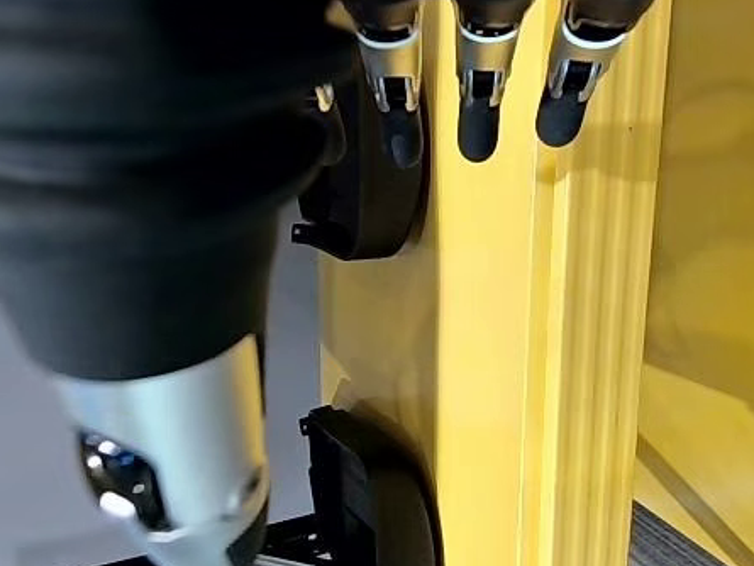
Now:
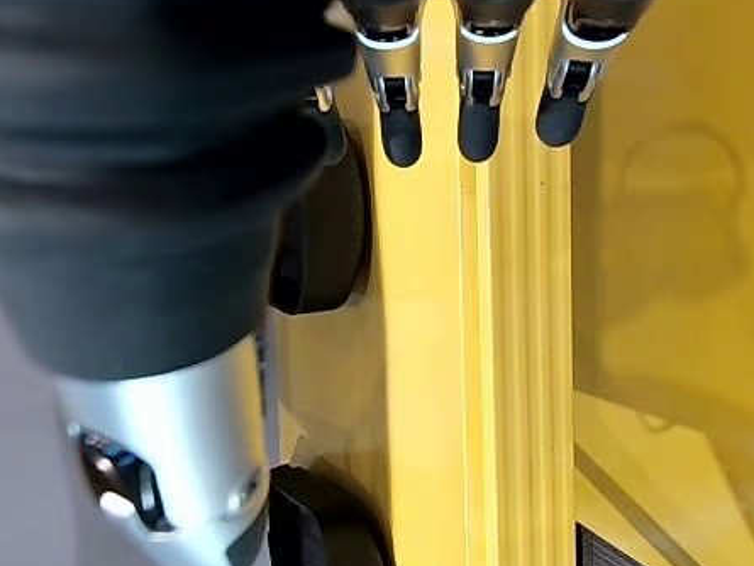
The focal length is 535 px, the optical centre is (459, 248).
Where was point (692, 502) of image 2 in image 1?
[731, 470]
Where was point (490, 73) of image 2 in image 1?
on the gripper
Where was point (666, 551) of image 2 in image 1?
[699, 515]
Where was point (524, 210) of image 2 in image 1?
[607, 161]
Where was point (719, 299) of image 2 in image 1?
out of view
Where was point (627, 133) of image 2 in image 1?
[697, 81]
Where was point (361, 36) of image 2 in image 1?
on the gripper
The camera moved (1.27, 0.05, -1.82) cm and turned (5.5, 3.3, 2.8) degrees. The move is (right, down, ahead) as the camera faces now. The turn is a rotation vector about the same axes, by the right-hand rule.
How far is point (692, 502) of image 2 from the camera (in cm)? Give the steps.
In image 1: (731, 470)
Lens distortion: small
With the camera's turn undone = (731, 470) rotated by (-5.5, -3.3, -2.8) degrees = (716, 512)
Disparity in x = 716 - 692 = 24 px
Pixels from centre = 716 - 459 = 257 px
Depth = (focal length × move right - pixels from centre × move ahead) / disparity = (535 × 1.27 - 257 × (-1.82)) / 24 = (679.45 - (-467.74)) / 24 = 1147.19 / 24 = 47.8 cm
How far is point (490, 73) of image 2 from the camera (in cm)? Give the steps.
In image 1: it moves with the camera, so can't triangulate
Depth by eye ≈ 13.3 cm
